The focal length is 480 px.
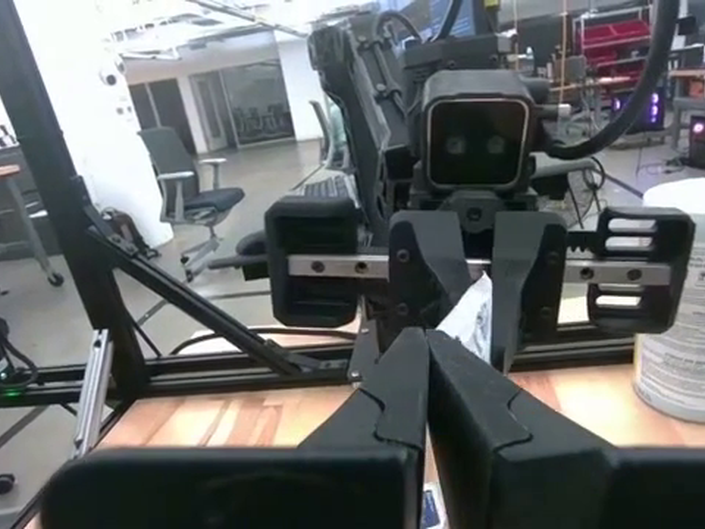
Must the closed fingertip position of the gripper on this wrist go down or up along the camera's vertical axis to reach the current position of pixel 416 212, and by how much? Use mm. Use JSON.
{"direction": "up", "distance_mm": 41}

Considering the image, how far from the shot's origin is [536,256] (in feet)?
0.60

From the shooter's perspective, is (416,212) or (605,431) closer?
(416,212)

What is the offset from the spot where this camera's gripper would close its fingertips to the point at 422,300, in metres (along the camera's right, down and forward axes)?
(0.013, -0.004, 0.092)

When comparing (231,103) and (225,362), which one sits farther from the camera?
(231,103)

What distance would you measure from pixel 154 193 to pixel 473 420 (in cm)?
396.9

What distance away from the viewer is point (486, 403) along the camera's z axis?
0.225 feet

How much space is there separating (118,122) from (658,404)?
3.87 meters

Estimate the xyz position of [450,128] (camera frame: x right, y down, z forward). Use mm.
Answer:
(43, -60, 208)

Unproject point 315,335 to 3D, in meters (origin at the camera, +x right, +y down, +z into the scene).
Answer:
(-0.052, 0.101, 0.681)

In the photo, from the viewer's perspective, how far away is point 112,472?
1.41 inches

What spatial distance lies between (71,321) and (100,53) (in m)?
1.93

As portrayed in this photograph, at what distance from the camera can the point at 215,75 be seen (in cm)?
424.2

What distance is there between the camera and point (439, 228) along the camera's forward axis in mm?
196

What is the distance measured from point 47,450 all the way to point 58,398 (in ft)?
5.00

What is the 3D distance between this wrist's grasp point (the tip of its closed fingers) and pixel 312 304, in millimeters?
133

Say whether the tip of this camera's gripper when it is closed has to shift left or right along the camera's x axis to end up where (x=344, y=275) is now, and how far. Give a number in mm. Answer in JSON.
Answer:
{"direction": "left", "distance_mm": 20}

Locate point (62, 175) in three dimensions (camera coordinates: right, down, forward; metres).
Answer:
(-0.322, -0.099, 0.545)

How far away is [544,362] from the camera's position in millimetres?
560

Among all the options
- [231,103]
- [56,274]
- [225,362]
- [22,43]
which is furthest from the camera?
[231,103]

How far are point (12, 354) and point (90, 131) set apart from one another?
319.9 cm

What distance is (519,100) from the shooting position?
19.9 cm

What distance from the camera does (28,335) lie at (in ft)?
9.38

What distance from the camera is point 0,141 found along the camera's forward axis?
3635 mm

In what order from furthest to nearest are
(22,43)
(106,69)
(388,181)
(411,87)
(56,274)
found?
(56,274) > (106,69) > (22,43) > (388,181) > (411,87)

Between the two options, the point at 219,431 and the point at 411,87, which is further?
the point at 219,431

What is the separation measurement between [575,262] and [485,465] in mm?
165
